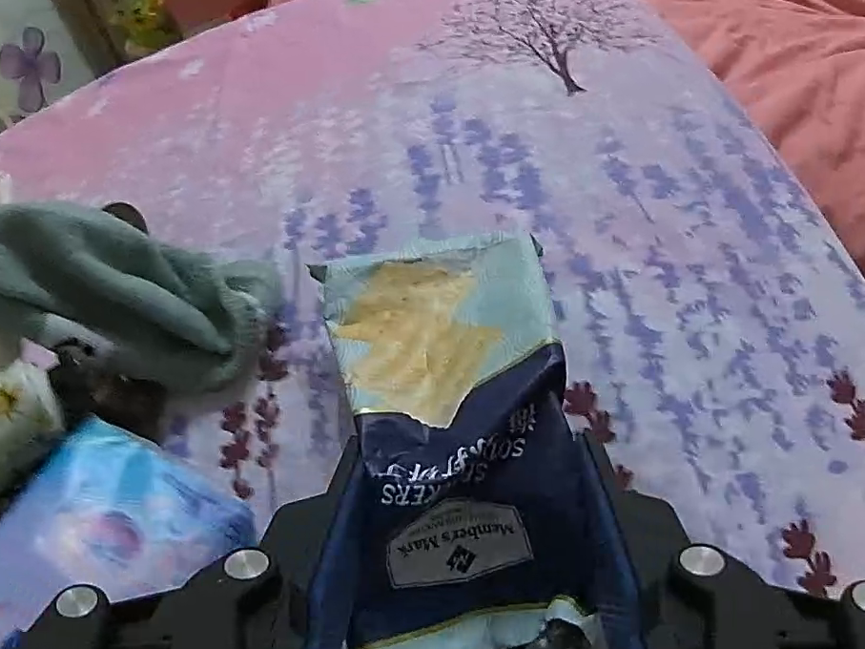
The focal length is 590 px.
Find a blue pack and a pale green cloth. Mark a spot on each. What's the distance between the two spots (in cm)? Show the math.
Blue pack: at (464, 535), depth: about 9.7 cm
Pale green cloth: at (46, 273), depth: about 12.5 cm
Offset across the image: about 12.2 cm
Depth offset = 12.5 - 9.7 = 2.8 cm
Distance = sqrt(offset across the image^2 + depth offset^2) = sqrt(12.2^2 + 2.8^2) = 12.5 cm
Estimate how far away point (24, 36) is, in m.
1.28
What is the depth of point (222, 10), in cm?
160.8
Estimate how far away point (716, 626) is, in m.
0.06
